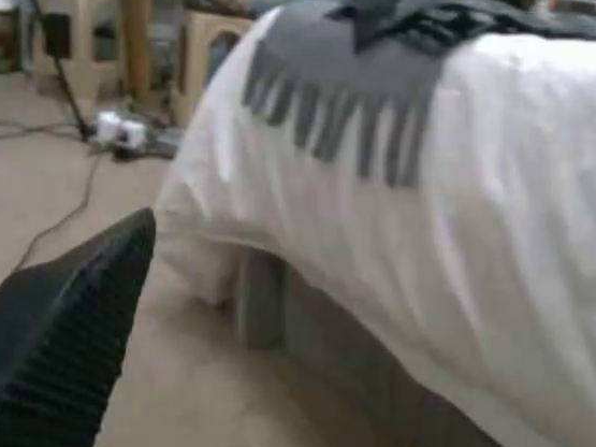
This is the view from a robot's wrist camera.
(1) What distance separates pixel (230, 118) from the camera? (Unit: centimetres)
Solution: 99.1 centimetres
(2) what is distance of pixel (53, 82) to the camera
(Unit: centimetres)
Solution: 272.2 centimetres
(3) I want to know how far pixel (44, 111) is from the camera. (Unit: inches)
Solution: 96.6 inches
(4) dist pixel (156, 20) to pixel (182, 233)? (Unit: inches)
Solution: 87.7 inches
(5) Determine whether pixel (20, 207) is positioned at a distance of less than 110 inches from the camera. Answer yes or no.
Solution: yes
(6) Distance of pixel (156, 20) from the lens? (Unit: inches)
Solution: 121.0 inches
